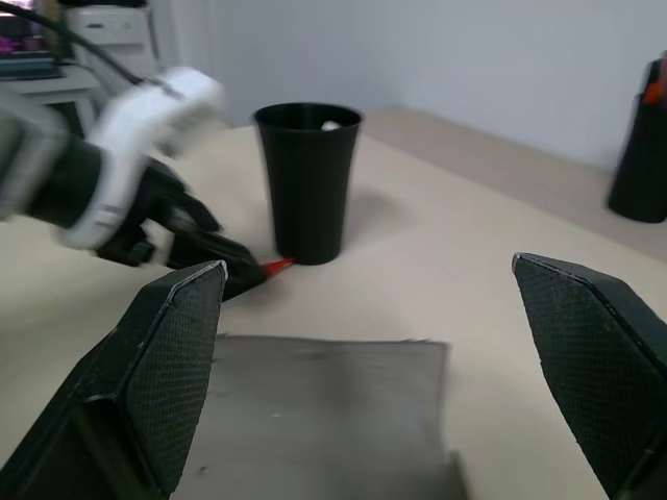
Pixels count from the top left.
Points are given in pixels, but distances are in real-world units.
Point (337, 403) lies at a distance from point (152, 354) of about 0.174 m.
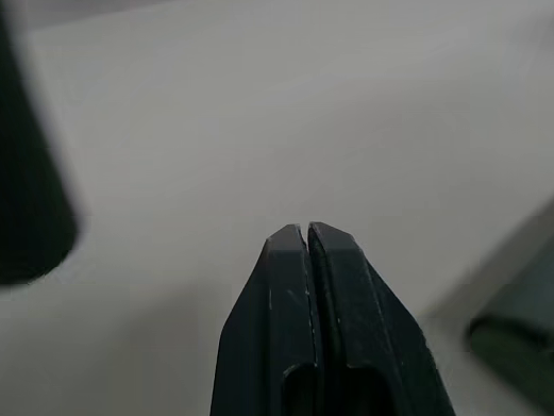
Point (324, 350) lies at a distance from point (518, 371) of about 0.114 m.
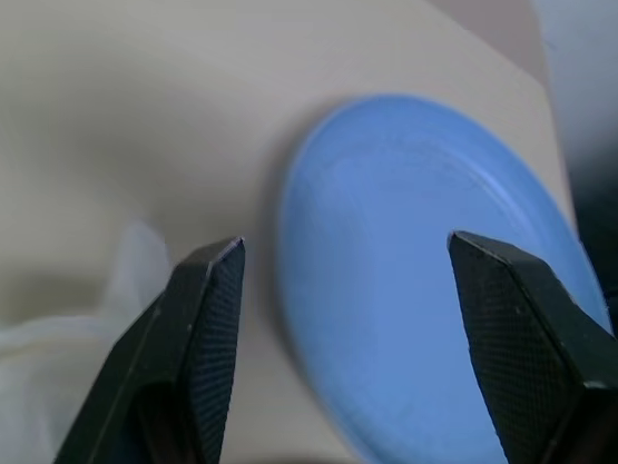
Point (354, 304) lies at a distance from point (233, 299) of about 0.105 m.
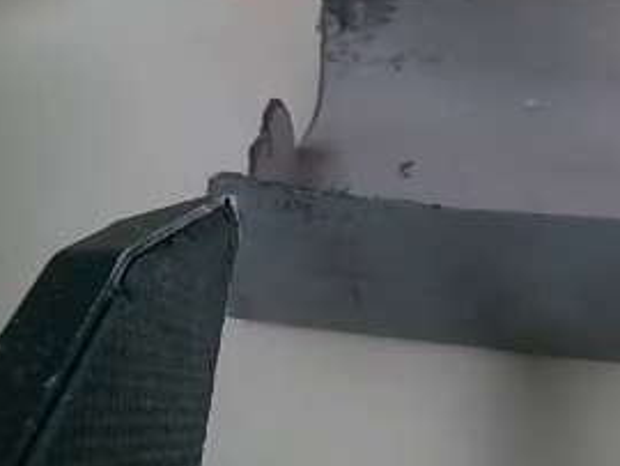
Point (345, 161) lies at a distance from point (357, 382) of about 0.066 m.
